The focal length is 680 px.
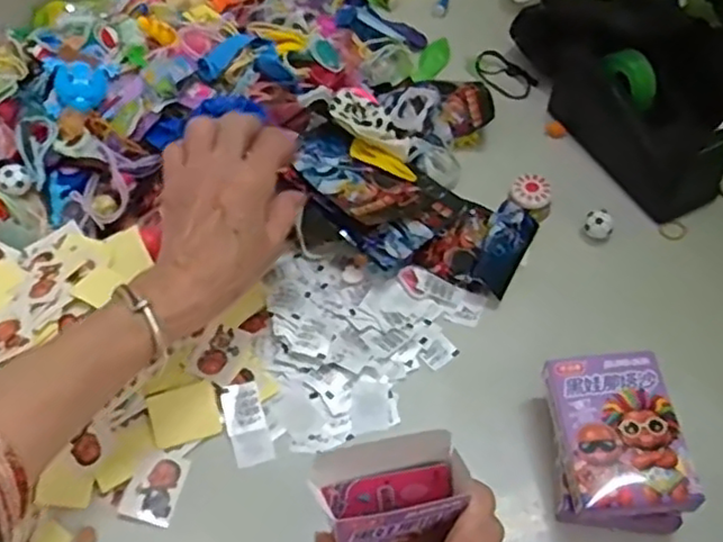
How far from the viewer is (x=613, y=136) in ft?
1.78

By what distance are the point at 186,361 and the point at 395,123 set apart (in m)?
0.25

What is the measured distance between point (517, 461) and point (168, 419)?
0.22 m

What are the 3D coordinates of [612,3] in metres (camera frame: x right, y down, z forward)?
(0.197, -0.210, 0.529)

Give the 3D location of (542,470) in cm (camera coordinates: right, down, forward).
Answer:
(11.1, 12.2, 41.4)

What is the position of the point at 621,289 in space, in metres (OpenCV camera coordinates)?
(0.193, 0.014, 0.499)

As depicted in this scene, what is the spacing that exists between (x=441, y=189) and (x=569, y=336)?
15.1 centimetres

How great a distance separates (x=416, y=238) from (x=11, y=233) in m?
0.30

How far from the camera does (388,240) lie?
0.48m

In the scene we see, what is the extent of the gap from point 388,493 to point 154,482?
160mm

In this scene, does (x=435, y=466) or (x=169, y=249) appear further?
(x=169, y=249)

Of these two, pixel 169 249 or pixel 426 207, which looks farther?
pixel 426 207

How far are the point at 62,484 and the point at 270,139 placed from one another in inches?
9.47

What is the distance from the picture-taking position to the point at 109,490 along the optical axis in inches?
16.34

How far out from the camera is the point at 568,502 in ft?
1.25

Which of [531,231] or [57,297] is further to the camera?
[531,231]

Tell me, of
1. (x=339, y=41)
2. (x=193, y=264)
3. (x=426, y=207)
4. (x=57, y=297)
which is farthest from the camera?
(x=339, y=41)

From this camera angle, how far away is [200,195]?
0.39m

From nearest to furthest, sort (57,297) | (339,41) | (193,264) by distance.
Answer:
(193,264) → (57,297) → (339,41)

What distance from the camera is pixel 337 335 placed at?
0.46m

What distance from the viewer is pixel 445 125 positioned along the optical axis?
57.0 cm

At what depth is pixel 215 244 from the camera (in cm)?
38.7

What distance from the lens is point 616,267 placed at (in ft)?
1.66
